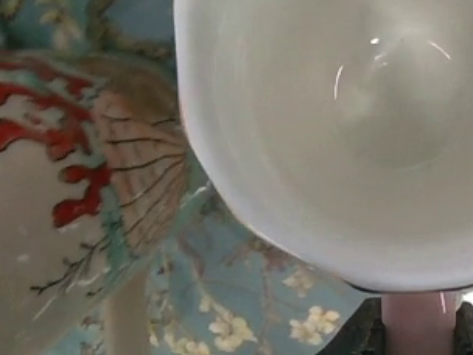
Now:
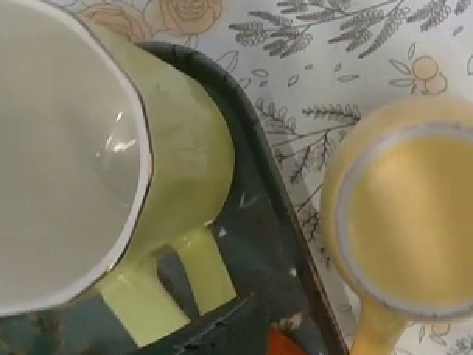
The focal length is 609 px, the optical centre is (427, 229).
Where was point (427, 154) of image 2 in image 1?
out of view
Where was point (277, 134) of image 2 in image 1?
out of view
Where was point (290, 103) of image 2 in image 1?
out of view
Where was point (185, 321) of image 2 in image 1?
on the gripper
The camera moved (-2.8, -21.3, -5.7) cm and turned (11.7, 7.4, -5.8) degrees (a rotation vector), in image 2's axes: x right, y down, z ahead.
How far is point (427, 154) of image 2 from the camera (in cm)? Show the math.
Same point in image 1: out of view, so can't triangulate
Depth by eye ≈ 16.5 cm
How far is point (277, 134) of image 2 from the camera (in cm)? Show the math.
Same point in image 1: out of view, so can't triangulate
Depth by eye ≈ 26.5 cm
